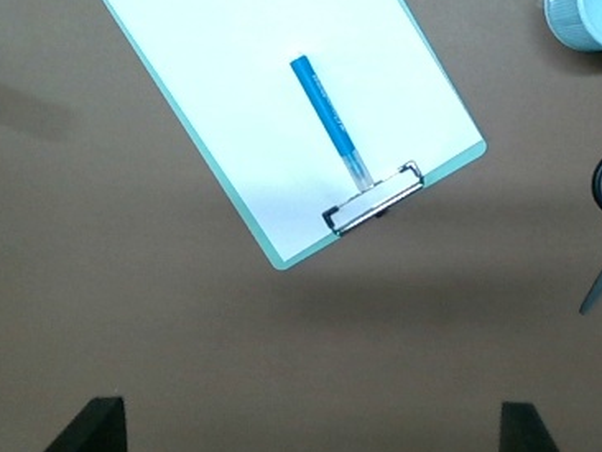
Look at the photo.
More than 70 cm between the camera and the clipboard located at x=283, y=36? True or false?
False.
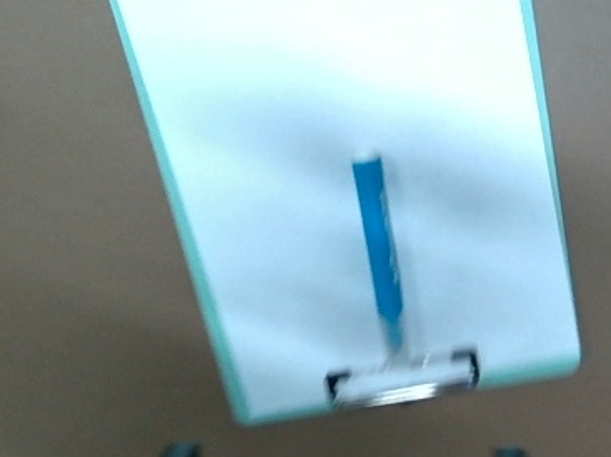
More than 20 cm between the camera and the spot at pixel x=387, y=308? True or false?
True.
